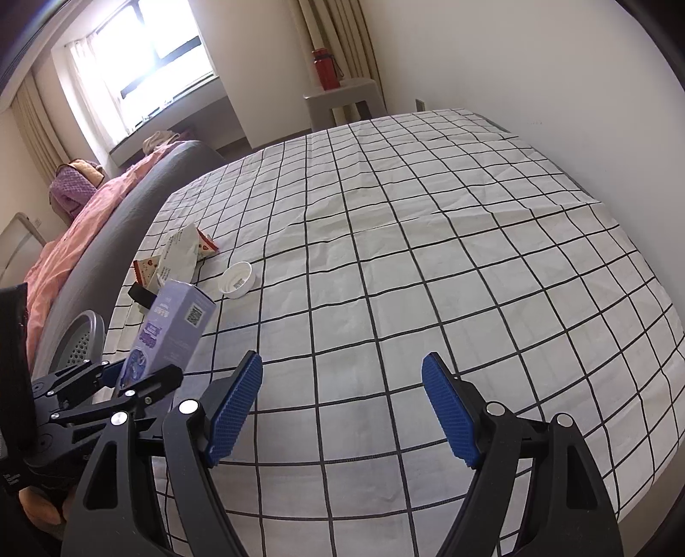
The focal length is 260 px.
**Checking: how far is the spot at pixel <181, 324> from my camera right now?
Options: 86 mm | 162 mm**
162 mm

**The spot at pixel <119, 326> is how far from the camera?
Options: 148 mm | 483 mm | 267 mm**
267 mm

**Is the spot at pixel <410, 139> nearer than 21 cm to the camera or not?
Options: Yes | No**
No

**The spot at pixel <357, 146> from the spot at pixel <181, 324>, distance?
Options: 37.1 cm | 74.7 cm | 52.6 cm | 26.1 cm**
37.1 cm

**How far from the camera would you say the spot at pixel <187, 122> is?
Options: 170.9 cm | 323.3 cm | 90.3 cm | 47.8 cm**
170.9 cm

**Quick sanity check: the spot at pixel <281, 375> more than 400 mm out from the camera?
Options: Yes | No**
No

